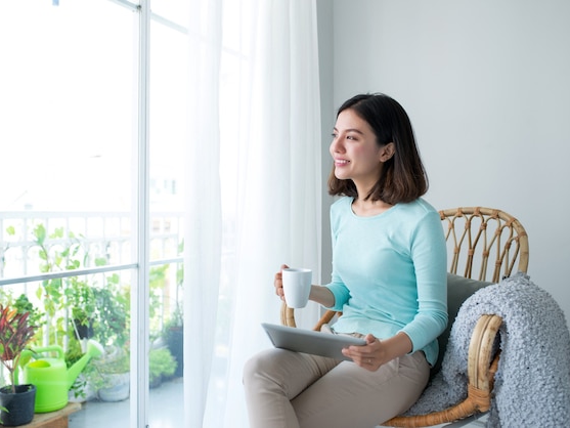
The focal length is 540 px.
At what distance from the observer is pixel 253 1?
6.53 feet

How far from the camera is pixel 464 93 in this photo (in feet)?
7.61

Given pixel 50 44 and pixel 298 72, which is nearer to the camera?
pixel 50 44

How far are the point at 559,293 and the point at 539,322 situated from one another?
1081 mm

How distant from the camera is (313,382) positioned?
1301 millimetres

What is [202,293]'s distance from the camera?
1741 millimetres

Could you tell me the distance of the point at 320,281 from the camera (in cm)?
236

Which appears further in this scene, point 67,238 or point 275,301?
point 275,301

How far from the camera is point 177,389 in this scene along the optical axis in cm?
197

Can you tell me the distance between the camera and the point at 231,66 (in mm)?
1993

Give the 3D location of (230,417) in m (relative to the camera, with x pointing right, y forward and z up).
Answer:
(-0.20, 1.93, -0.73)

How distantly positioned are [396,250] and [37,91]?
1.15m

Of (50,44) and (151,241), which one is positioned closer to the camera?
(50,44)

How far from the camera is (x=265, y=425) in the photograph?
112cm

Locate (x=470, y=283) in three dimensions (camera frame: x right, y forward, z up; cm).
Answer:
(53, 155, -20)

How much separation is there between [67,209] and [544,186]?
1774 mm

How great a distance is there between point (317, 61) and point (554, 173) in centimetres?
105

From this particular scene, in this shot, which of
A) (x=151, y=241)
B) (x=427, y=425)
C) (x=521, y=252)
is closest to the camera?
(x=427, y=425)

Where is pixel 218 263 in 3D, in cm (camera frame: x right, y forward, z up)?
(-22, 179, -17)

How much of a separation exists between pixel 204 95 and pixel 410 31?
118 cm

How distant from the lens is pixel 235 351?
1.94 meters

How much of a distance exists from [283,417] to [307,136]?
1.35 metres

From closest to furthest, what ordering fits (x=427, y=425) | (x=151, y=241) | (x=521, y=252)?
(x=427, y=425), (x=521, y=252), (x=151, y=241)
